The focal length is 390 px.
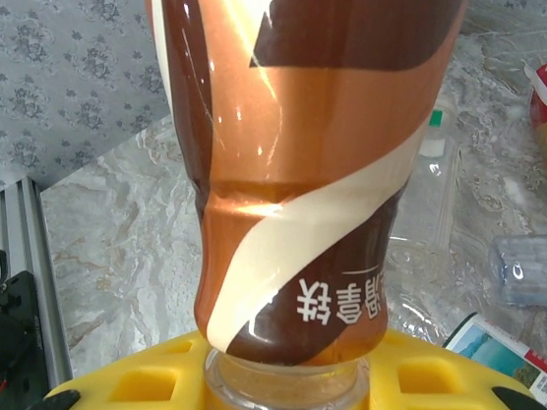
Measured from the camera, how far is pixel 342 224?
0.061 metres

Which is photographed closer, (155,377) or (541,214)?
(155,377)

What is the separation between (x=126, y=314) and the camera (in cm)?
40.5

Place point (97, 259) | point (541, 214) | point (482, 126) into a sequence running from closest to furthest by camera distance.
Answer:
point (541, 214), point (482, 126), point (97, 259)

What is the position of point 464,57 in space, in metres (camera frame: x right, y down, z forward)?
(0.250, -0.193, 0.493)

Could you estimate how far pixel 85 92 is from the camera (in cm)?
59.5

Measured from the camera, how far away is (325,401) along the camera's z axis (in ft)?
0.198

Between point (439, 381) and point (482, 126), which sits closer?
point (439, 381)

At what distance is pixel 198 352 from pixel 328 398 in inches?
1.10

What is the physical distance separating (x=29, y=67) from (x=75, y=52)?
0.065 metres

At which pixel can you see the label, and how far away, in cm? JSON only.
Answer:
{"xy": [298, 160], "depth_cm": 5.7}

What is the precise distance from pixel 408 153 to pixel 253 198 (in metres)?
0.026

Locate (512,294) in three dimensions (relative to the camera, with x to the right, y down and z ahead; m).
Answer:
(0.189, 0.071, 0.299)

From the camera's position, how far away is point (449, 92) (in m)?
0.462

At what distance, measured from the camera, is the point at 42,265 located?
0.486 metres

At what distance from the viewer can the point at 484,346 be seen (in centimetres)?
23.8

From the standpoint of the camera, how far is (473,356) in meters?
0.236

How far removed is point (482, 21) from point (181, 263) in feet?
1.711
